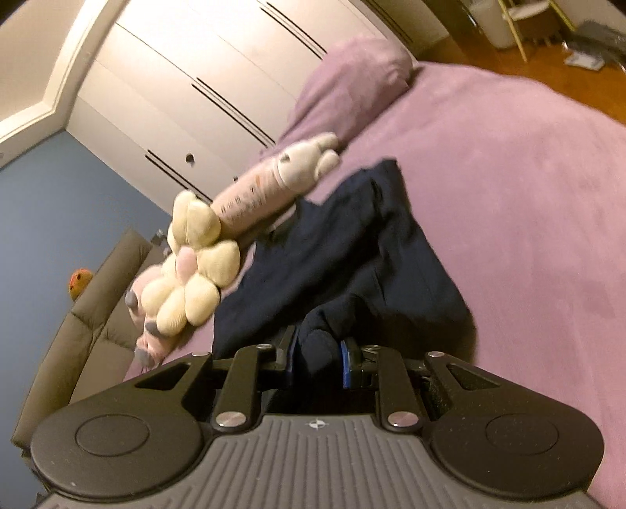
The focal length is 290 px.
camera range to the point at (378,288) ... 33.0 centimeters
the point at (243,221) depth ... 90.3 centimeters
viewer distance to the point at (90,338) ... 131.5 centimeters
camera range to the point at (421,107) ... 58.3 centimeters
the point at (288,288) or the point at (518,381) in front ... the point at (518,381)
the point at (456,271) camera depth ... 27.4 centimeters
